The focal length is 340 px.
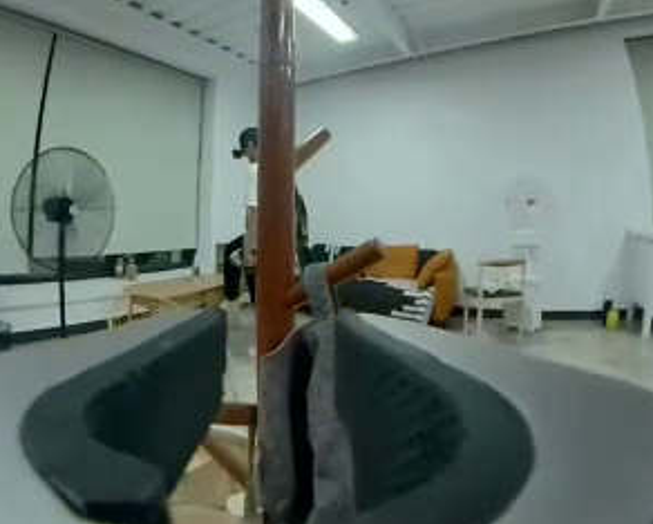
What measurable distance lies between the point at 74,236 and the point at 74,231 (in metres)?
0.040

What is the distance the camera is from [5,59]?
191.5 centimetres

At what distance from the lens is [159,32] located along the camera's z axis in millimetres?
2965

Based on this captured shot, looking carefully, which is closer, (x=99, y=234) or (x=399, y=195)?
(x=99, y=234)

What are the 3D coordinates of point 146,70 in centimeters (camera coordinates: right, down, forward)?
(-214.1, -217.5, 319.9)

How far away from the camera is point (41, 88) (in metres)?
2.300

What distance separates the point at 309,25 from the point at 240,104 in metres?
1.584

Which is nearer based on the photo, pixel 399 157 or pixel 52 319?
pixel 52 319

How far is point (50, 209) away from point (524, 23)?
505.6 cm

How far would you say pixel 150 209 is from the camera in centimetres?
372.6

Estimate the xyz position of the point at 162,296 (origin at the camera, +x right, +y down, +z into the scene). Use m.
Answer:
(-1.391, 0.359, 2.810)

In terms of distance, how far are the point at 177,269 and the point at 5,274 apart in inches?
81.33

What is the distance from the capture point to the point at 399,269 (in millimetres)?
4295

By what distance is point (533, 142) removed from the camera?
3.436 meters

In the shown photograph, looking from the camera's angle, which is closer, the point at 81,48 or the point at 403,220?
the point at 81,48

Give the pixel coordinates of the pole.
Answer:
[278,131]

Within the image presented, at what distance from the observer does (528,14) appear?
2977 millimetres

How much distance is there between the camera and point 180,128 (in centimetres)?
381.7
